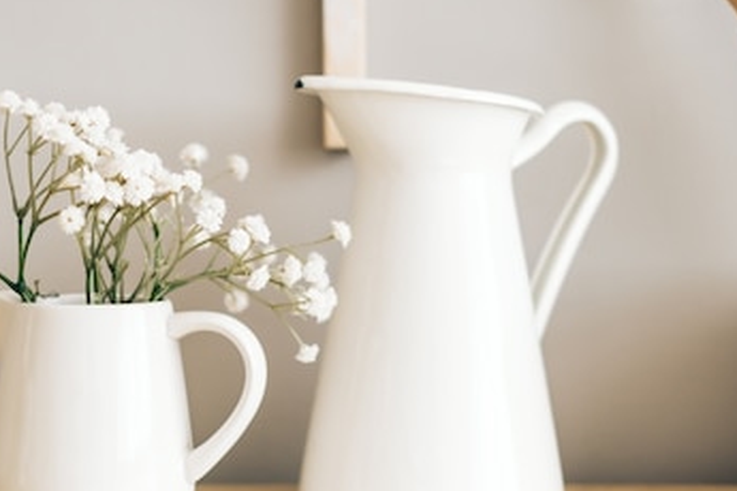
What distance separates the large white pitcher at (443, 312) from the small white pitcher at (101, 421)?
0.175 metres
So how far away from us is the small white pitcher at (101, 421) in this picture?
0.905 metres
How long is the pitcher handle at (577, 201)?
0.122 metres
